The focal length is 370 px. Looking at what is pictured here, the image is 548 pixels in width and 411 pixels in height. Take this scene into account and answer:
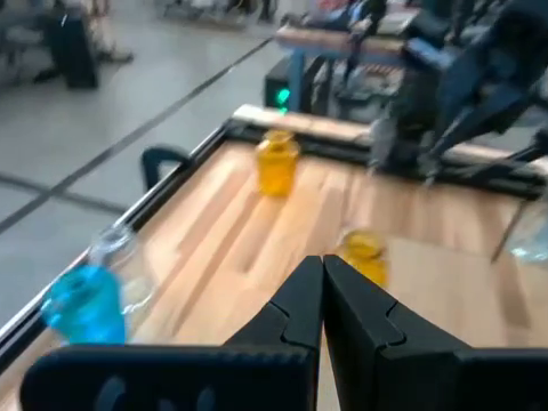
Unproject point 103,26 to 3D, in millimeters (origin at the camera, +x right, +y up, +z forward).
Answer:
(-2103, 2207, 4652)

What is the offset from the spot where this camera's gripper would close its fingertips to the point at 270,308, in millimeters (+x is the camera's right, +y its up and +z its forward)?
(-16, 0, -39)

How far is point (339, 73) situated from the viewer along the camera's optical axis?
2837 millimetres

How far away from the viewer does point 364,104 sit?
2.837m

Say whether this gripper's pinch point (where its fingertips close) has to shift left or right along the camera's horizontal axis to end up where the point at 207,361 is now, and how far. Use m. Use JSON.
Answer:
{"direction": "left", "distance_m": 0.022}

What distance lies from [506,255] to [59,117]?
315.1cm

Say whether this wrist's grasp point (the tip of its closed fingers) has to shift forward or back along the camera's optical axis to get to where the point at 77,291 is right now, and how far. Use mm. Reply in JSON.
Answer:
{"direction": "forward", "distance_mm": 246}

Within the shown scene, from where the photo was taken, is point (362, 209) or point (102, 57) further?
point (102, 57)

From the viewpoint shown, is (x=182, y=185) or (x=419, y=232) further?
(x=182, y=185)

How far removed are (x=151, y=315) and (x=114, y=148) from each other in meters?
2.329

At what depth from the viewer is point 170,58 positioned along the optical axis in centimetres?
407.1

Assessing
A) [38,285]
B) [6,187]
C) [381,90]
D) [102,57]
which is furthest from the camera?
[102,57]

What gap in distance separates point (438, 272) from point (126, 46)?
4.770 m

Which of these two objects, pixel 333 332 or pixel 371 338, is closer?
pixel 371 338

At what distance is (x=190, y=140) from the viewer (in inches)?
103.94

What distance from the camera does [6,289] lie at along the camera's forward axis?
155.8 centimetres

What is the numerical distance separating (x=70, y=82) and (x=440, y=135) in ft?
12.203

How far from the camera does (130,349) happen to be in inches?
1.37

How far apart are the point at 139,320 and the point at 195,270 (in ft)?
0.311

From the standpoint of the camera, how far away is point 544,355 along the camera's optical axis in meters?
0.034

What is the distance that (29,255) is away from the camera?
5.628ft

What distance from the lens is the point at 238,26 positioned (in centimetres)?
527.9

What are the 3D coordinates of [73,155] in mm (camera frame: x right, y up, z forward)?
(-1289, 320, 2436)

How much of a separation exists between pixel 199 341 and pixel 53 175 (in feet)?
7.318

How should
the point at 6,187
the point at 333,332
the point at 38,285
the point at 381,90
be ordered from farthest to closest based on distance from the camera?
the point at 381,90
the point at 6,187
the point at 38,285
the point at 333,332

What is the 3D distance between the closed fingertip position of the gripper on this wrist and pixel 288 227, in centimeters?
46.3

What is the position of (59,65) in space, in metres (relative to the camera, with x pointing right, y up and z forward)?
(-1.827, 1.196, 3.233)
